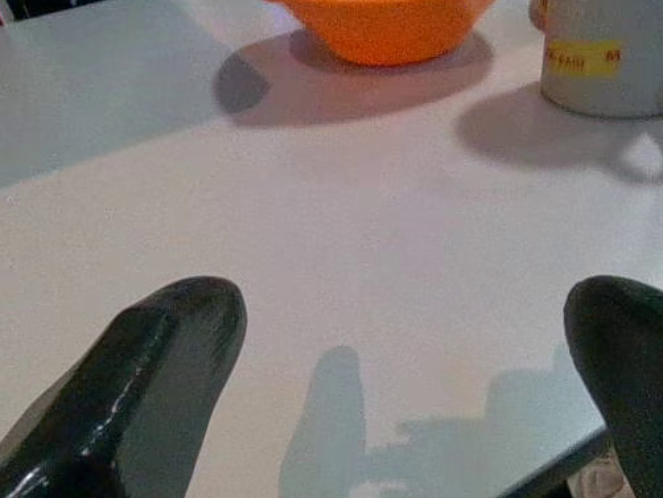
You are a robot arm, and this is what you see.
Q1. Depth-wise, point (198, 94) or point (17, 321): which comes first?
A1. point (17, 321)

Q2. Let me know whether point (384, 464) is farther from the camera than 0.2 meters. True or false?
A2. false

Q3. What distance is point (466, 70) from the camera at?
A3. 0.334 meters

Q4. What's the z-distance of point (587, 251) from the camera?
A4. 0.192 meters

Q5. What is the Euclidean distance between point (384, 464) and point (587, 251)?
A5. 0.109 meters

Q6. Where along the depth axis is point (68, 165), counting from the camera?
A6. 0.317 meters

